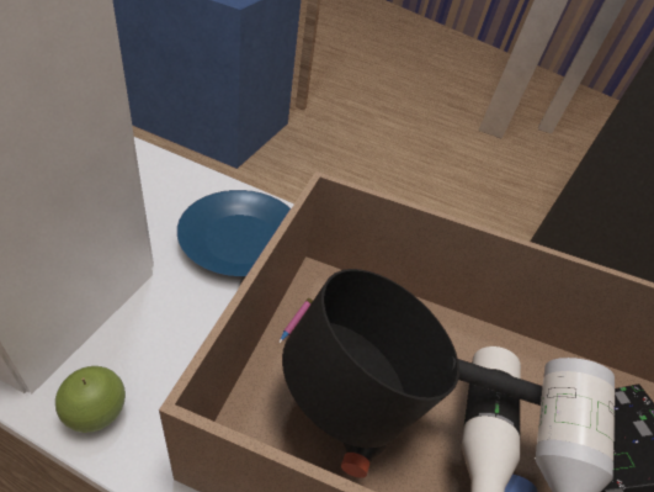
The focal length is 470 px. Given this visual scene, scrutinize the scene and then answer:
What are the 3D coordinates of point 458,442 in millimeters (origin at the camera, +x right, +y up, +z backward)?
(168, -250, -603)

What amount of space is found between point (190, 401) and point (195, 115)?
1598mm

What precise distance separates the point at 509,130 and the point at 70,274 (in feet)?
8.015

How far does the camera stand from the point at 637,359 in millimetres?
700

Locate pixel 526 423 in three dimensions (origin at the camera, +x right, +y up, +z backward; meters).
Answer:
(0.268, -0.238, -0.637)

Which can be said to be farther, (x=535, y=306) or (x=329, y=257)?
(x=329, y=257)

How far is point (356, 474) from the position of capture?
532 millimetres

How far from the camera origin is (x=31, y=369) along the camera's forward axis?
54.4 centimetres

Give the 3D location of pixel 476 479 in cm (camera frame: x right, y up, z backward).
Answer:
(15.1, -23.7, -48.1)

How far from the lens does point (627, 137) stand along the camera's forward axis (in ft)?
4.605

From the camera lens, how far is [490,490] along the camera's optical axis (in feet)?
1.525

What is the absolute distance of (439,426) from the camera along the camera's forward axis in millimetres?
614

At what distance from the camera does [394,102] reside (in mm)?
2558

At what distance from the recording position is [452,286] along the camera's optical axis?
0.728 m

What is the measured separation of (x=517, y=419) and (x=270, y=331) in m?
0.338

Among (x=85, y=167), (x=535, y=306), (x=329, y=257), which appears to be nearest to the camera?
(x=85, y=167)

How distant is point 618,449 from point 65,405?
1.974 feet

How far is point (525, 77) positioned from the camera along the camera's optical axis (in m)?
2.227

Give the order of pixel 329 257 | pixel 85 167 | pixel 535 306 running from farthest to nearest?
pixel 329 257 > pixel 535 306 > pixel 85 167

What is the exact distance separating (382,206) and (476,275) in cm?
17.4

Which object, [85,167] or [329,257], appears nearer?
[85,167]

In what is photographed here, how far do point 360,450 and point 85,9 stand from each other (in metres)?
0.526
